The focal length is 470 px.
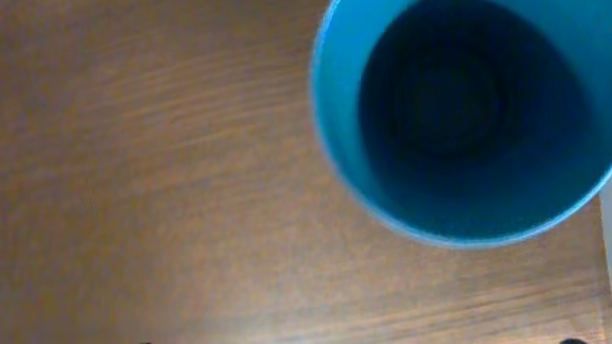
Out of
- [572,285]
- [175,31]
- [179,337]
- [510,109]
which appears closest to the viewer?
[510,109]

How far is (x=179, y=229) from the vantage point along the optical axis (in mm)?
341

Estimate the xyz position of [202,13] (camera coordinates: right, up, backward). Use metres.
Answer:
(-0.065, 0.102, -0.318)

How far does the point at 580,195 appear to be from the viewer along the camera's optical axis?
0.394 feet

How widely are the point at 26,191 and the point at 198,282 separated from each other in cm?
14.5

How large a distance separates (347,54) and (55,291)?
0.32 meters

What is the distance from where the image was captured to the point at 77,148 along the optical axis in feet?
1.16

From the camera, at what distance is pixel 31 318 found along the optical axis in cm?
38.3

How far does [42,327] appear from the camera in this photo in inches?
15.00

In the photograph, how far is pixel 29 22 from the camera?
1.153ft

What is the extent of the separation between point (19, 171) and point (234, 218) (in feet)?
0.55

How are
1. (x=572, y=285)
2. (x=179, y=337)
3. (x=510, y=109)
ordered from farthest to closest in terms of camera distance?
(x=179, y=337), (x=572, y=285), (x=510, y=109)

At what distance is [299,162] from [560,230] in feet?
0.57

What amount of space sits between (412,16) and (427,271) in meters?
0.17

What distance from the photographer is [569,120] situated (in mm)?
157

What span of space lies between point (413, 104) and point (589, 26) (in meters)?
0.16

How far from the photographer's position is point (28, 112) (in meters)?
0.36

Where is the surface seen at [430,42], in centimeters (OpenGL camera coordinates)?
(6.8, 7.0, -25.3)

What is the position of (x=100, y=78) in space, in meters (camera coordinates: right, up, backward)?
(-0.139, 0.063, -0.343)

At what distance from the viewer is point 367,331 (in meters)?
0.32

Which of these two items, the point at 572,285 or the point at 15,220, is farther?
the point at 15,220

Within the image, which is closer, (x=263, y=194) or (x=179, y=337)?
(x=263, y=194)
